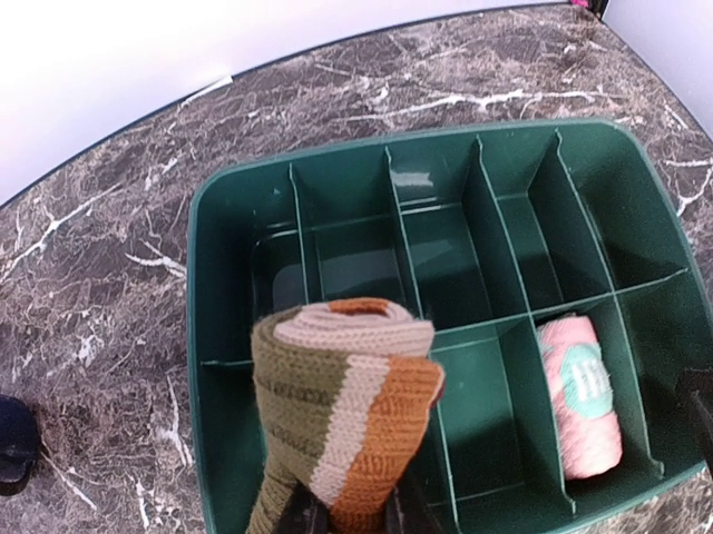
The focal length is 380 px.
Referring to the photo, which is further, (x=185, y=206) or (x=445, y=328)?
(x=185, y=206)

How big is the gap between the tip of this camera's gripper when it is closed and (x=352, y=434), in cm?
3.1

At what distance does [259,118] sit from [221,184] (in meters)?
0.15

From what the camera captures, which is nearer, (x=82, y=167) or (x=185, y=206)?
(x=185, y=206)

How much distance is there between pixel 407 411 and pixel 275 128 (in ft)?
1.07

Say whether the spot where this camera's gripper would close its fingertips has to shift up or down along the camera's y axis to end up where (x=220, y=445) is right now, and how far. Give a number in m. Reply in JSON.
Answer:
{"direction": "down", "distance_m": 0.044}

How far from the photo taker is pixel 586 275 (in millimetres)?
215

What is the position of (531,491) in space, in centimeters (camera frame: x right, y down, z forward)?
(11.7, 14.1, 19.5)

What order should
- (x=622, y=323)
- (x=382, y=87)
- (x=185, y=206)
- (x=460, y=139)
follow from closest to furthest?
(x=622, y=323) → (x=460, y=139) → (x=185, y=206) → (x=382, y=87)

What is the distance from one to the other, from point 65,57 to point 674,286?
568 mm

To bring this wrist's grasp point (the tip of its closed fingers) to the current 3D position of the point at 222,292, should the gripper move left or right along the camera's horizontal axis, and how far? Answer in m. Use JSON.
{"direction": "left", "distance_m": 0.081}

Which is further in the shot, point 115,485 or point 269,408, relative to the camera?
point 115,485

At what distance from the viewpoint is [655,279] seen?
0.20 m

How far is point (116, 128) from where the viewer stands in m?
0.39

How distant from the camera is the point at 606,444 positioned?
0.534 ft

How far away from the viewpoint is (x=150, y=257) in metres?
0.31

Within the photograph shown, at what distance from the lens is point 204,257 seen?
0.22m

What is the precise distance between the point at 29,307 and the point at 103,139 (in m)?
0.22

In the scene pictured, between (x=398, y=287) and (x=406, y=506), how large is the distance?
0.21 metres

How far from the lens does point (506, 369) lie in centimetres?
24.0

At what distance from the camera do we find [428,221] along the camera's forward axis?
0.29 metres

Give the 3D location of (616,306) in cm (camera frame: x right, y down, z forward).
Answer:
(15.7, 2.2, 18.5)

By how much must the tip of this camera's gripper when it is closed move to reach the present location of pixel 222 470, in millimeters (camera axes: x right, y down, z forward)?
(-69, 55, 87)

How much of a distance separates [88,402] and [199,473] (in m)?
0.18

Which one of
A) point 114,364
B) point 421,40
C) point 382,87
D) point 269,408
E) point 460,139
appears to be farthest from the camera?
point 421,40

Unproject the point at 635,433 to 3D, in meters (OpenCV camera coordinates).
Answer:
(0.167, 0.096, 0.164)

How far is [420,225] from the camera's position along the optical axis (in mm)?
288
